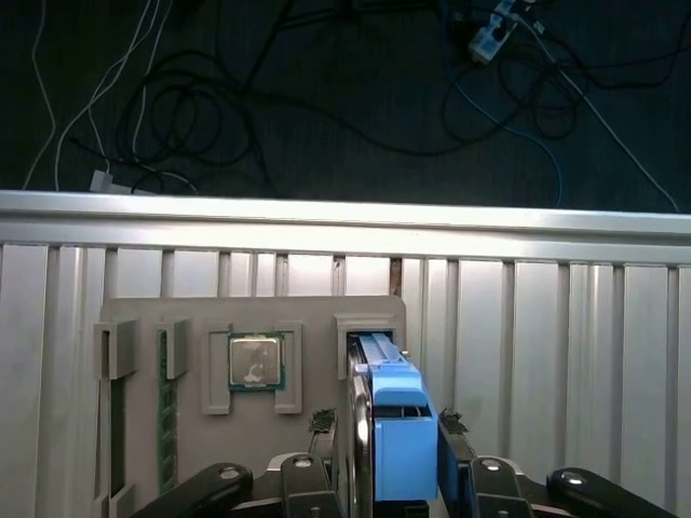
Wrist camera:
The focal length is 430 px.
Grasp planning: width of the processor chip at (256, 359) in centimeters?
Around 4 centimeters across.

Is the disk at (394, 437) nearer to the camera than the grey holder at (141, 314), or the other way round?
The disk, I think.

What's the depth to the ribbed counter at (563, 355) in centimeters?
It's 30 centimeters away.

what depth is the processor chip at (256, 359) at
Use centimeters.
Depth: 28 centimeters.

